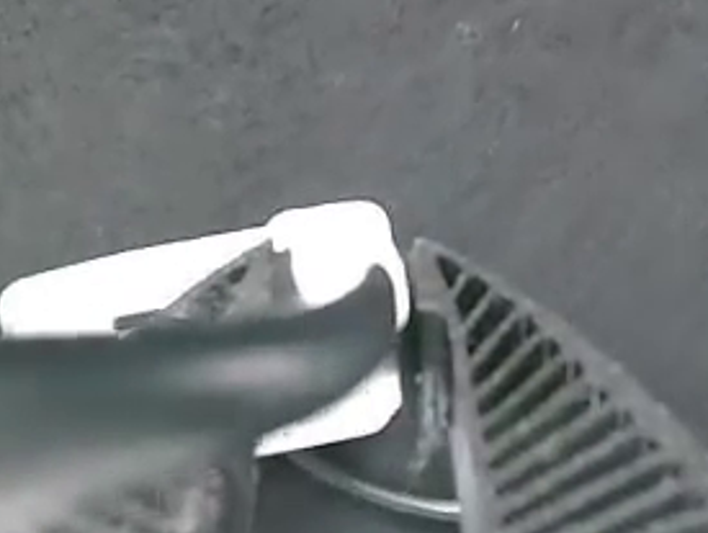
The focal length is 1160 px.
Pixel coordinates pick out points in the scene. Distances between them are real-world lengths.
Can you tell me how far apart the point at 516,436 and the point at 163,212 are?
103 millimetres

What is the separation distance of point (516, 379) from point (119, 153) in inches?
4.02

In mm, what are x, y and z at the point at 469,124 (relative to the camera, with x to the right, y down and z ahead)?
(20, -24, 197)

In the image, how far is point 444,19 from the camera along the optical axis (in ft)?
0.653

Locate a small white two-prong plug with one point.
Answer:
(330,251)

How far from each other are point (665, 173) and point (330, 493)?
7.8cm

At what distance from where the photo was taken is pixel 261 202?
194 millimetres

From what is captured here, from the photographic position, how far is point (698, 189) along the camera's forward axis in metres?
0.198

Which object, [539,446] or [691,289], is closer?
[539,446]

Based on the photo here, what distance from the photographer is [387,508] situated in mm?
192

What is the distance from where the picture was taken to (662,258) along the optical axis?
19.7 cm

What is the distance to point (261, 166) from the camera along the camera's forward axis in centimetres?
19.5

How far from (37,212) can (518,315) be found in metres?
0.100

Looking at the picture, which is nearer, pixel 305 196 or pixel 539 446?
pixel 539 446

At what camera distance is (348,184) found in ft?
0.640

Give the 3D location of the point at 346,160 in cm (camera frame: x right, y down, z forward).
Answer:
(-0.1, -1.8, 19.5)

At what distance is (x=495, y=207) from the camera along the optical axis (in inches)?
7.73
